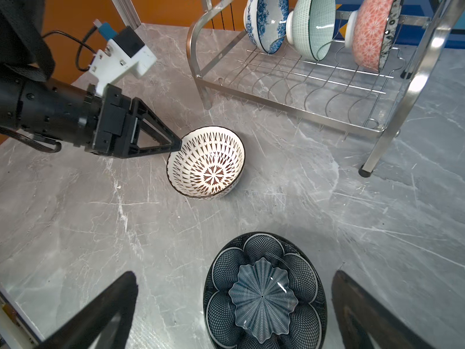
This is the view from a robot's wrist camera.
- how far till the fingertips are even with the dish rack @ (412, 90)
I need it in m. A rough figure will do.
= 0.14
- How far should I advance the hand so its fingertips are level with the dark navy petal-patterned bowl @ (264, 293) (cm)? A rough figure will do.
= 8
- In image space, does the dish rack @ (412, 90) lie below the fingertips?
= no
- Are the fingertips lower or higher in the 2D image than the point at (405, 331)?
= higher
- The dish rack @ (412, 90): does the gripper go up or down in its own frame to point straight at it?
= up
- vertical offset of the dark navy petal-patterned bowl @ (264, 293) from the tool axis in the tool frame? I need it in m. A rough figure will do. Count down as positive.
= +0.13
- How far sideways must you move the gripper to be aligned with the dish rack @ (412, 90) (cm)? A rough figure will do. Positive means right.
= +17
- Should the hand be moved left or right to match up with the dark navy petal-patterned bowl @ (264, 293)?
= right
